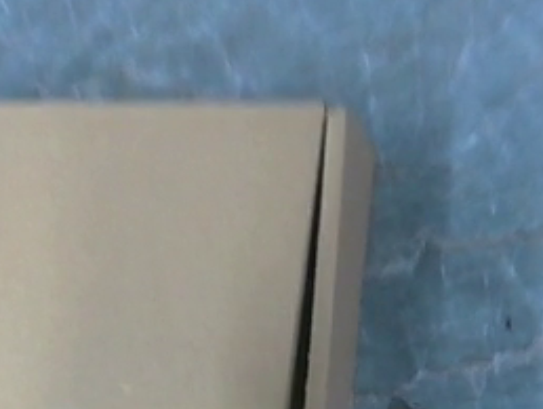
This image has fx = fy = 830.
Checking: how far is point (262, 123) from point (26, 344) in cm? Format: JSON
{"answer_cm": 9.3}
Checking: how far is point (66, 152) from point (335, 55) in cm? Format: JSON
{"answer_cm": 10.2}
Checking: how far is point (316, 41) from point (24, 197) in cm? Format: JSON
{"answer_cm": 11.5}
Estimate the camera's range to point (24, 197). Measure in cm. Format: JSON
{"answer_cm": 24.1}
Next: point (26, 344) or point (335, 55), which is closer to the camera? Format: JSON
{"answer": "point (26, 344)"}
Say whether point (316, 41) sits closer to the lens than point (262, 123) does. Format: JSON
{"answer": false}
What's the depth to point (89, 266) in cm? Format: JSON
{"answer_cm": 23.1}
